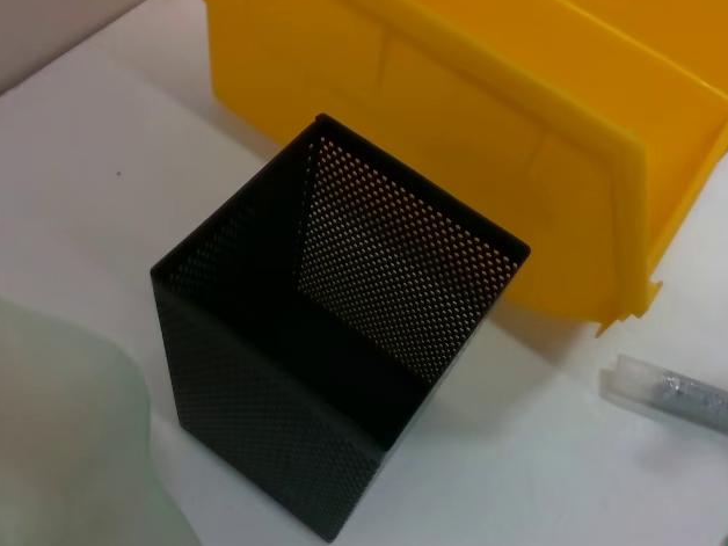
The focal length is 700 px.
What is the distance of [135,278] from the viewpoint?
28.9 cm

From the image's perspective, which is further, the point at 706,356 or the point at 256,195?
the point at 706,356

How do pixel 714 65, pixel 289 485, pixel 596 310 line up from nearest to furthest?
pixel 289 485 → pixel 596 310 → pixel 714 65

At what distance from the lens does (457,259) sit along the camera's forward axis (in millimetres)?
212

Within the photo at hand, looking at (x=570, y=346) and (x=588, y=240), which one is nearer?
(x=588, y=240)

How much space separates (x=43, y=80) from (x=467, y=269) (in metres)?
0.235

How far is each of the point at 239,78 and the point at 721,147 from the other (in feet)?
0.681

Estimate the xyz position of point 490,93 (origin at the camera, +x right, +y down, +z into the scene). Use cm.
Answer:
(4.1, -5.8, 22.9)

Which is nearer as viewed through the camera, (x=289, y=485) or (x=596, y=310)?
(x=289, y=485)

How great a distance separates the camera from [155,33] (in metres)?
0.361

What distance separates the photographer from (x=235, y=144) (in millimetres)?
332

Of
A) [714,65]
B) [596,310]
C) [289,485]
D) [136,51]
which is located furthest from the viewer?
[136,51]

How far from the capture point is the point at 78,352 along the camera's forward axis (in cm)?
21.7

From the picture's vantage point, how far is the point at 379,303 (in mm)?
256

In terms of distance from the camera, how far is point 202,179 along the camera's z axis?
0.319 meters

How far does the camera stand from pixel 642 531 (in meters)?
0.271

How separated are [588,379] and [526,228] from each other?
0.079 meters

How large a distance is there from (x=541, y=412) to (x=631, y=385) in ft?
0.142

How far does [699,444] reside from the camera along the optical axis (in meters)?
0.294

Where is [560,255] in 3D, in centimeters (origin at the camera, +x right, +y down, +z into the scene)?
(7.3, -0.6, 26.4)

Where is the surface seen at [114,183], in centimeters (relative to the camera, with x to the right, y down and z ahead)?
(-10.9, -3.9, 31.1)

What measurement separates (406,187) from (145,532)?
0.407 ft

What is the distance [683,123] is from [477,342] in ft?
0.459
